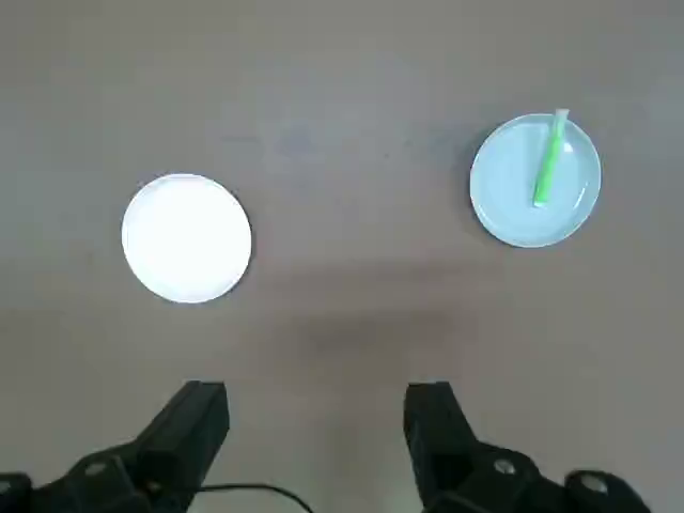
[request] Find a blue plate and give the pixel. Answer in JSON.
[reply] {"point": [503, 197]}
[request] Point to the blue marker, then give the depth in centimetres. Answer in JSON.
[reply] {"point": null, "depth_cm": null}
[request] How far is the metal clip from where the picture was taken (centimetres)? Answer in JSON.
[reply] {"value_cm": null}
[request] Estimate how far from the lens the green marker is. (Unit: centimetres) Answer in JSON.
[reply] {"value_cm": 57.2}
